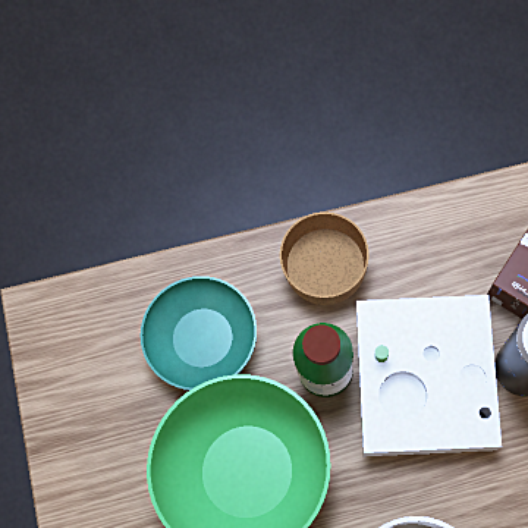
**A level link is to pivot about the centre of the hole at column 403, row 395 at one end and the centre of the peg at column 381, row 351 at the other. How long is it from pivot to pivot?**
About 39 millimetres

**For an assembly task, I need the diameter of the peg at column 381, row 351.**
About 12 millimetres

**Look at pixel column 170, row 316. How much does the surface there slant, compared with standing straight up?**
About 60°

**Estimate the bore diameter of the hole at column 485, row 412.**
About 11 millimetres

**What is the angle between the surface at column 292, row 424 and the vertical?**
About 39°

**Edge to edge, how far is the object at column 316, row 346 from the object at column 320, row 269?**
About 33 millimetres

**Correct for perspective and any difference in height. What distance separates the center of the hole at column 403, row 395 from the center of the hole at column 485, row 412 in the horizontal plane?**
About 72 millimetres

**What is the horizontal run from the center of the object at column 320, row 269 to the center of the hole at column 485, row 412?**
About 199 millimetres

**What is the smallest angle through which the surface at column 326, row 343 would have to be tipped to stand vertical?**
About 90°

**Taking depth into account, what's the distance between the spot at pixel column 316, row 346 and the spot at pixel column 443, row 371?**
About 140 millimetres

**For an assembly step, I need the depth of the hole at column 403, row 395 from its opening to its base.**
About 12 millimetres

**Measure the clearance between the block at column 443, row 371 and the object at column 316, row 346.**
About 5 millimetres

